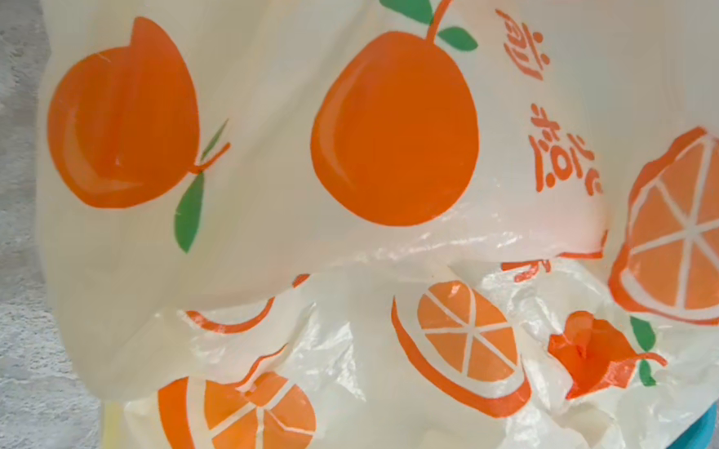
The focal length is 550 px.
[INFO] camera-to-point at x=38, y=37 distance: 31 cm.
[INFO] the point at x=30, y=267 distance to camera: 30 cm.
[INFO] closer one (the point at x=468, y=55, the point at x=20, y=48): The point at x=468, y=55.
